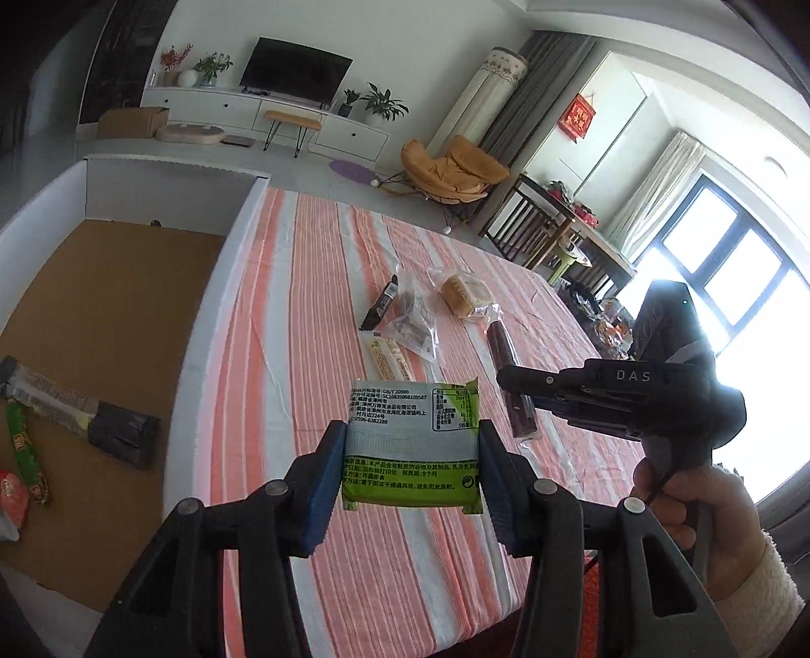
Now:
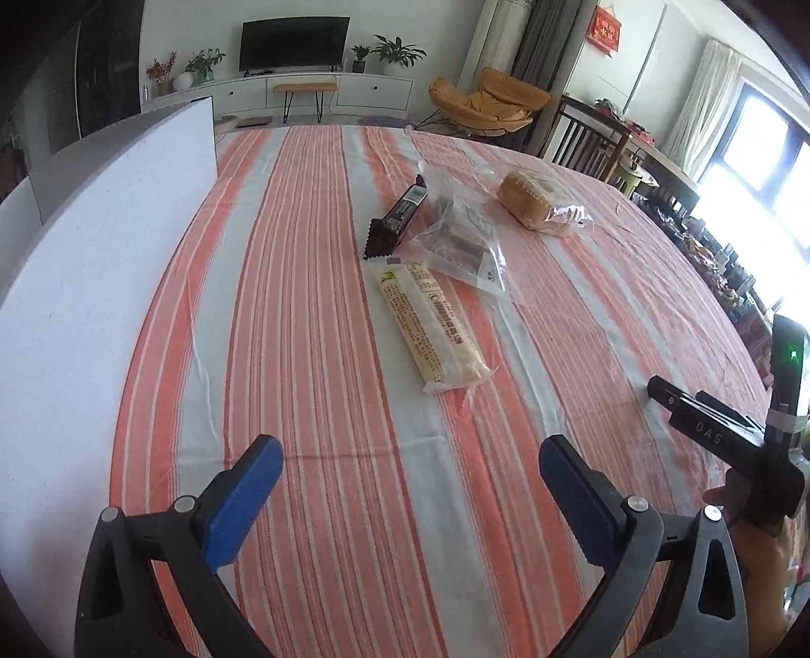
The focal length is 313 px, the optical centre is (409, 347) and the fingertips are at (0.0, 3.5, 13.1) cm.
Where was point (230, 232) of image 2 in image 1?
[274, 291]
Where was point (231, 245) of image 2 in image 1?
[277, 302]
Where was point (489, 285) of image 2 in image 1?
[427, 355]
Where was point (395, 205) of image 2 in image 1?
[379, 297]
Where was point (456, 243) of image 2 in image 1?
[412, 328]
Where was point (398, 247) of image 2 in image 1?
[379, 326]
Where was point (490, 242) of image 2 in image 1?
[431, 329]
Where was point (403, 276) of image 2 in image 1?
[383, 345]
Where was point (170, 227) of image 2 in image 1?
[234, 278]
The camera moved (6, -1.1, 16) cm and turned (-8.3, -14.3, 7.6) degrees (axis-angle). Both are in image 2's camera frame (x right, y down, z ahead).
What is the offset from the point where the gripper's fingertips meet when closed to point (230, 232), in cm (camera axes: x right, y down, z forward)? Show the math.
In image 1: (274, 291)
Lens distortion: too large to triangulate
Depth ≈ 21.0 cm
Right of the camera ≈ -14.5 cm
Down from the camera ≈ -9.4 cm
From the fingertips = (right, down, depth) - fingertips = (-14.5, -9.4, 21.0) - (0.0, 3.5, 13.1) = (-14.5, -12.9, 7.9) cm
Is that point where the fingertips would close? no
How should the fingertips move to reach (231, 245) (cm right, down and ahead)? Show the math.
In image 1: (277, 302)
Lens distortion: too large to triangulate
Depth ≈ 20.2 cm
Right of the camera ≈ -13.6 cm
Down from the camera ≈ -7.9 cm
From the fingertips = (right, down, depth) - fingertips = (-13.6, -7.9, 20.2) - (0.0, 3.5, 13.1) = (-13.6, -11.4, 7.1) cm
Is that point where the fingertips would close? no
